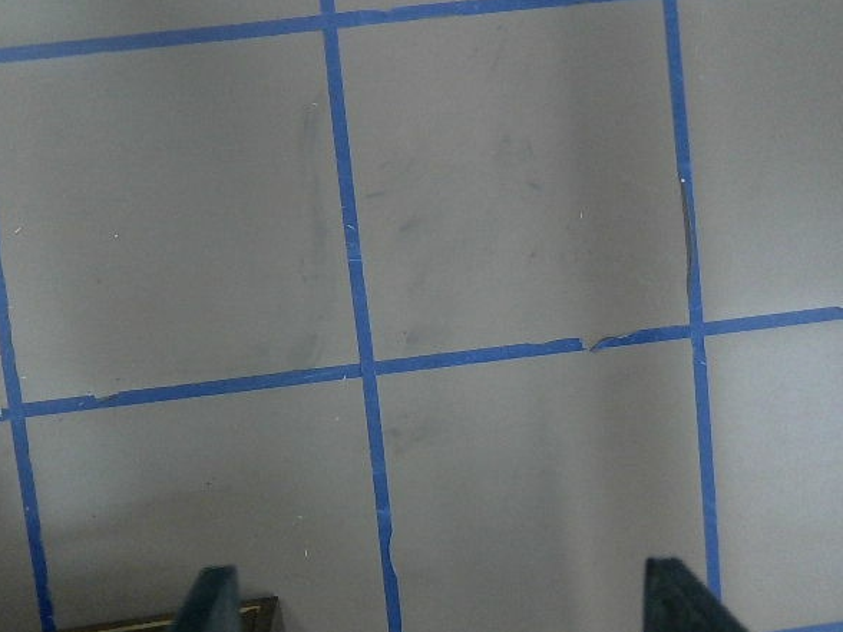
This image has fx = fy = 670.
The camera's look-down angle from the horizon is 83°.
